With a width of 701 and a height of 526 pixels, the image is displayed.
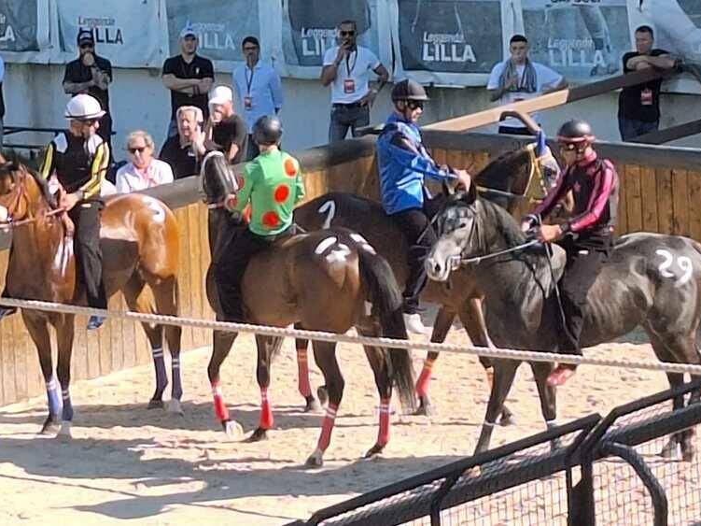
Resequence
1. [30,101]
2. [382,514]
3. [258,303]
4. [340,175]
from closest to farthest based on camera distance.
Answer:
[382,514]
[258,303]
[340,175]
[30,101]

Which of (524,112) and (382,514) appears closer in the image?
(382,514)

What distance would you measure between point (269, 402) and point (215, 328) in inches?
73.8

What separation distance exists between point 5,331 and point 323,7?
8676 millimetres

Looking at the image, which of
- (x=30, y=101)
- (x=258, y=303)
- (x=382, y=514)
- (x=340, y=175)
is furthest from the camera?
(x=30, y=101)

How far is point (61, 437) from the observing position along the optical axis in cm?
1265

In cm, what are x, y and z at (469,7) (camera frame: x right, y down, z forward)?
(126, -273, 2003)

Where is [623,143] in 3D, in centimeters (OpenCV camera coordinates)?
(226, -99, 1559)

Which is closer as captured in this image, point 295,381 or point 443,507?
point 443,507

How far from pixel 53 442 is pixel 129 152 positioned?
300 cm

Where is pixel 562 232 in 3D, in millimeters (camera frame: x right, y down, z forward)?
(1271, -185, 11291)

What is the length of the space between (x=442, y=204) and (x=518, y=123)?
6.88 meters

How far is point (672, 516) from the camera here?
324 inches

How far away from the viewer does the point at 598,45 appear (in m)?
19.1

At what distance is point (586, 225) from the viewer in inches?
445

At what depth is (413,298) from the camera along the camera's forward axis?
514 inches

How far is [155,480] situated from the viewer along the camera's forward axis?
11636 millimetres

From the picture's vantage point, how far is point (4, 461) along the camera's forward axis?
1220cm

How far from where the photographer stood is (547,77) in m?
18.9

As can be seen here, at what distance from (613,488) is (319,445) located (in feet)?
13.3

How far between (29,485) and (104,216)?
7.64 ft

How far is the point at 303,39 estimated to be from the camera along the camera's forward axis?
839 inches

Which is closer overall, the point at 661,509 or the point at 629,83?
the point at 661,509
